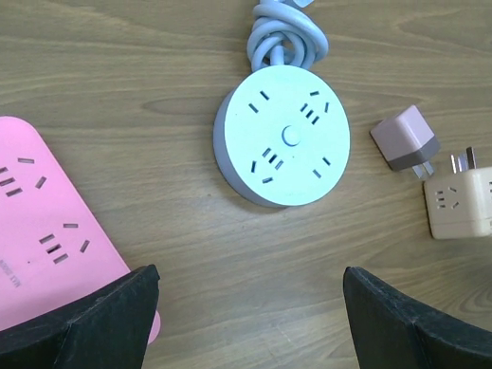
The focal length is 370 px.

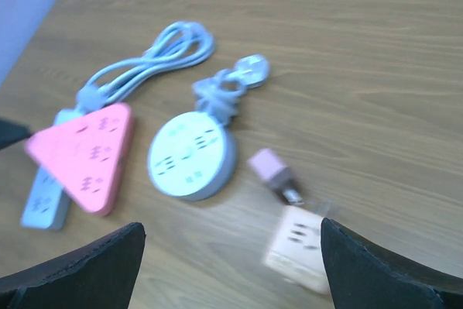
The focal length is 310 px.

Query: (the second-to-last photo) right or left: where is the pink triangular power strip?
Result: left
